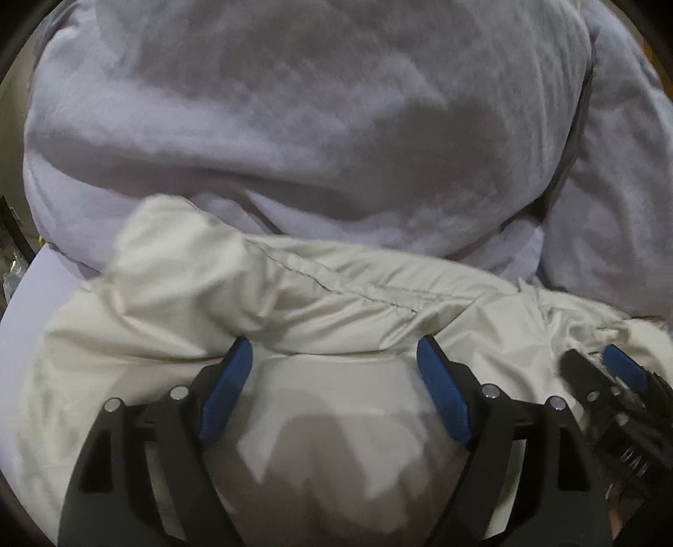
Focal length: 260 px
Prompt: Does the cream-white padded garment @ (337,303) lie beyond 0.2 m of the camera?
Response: nope

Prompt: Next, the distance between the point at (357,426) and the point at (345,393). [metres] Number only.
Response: 0.016

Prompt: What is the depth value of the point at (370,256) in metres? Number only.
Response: 0.127

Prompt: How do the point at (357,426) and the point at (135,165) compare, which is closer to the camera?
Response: point at (357,426)

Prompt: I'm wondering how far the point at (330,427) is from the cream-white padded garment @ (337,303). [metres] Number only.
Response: 0.051

